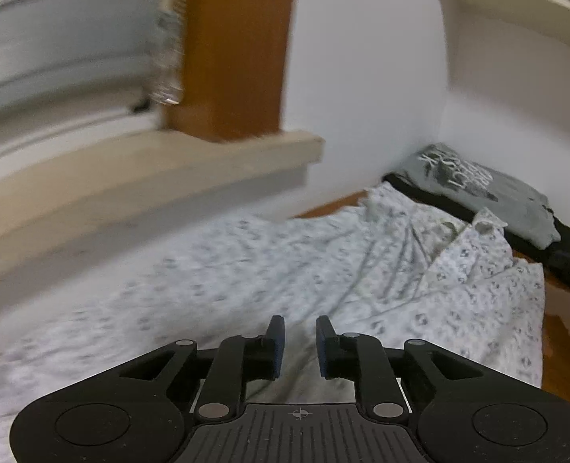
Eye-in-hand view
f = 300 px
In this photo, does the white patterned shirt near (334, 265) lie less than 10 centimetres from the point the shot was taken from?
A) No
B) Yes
A
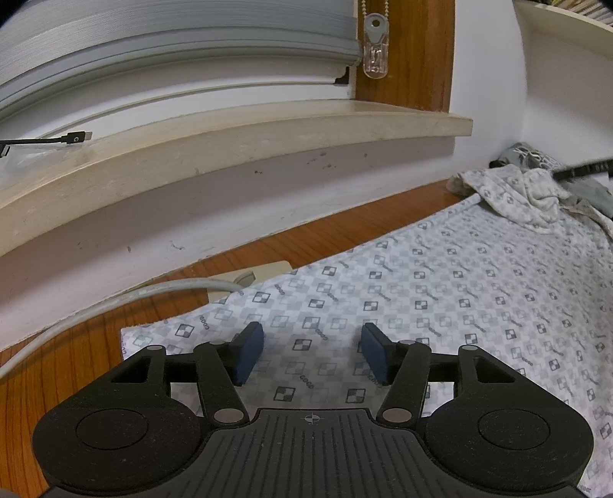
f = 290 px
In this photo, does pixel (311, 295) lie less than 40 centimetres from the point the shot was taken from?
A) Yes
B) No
A
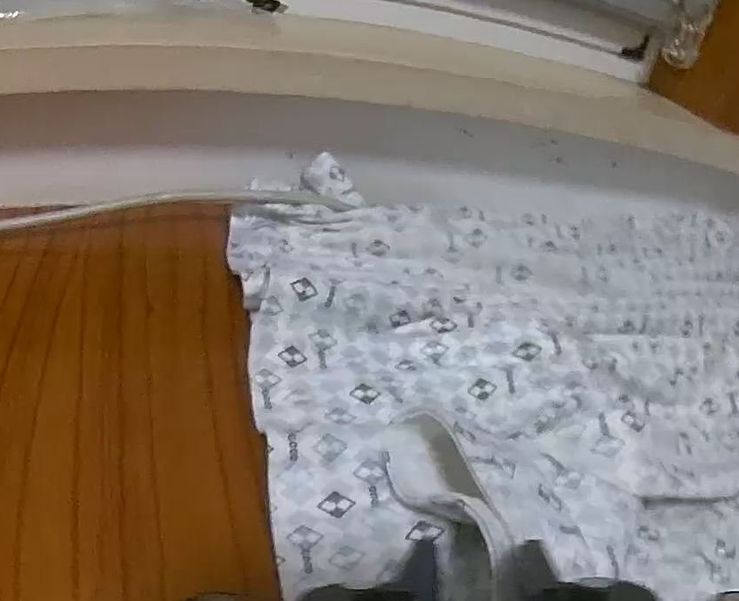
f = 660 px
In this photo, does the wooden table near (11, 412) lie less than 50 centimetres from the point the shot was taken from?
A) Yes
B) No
A
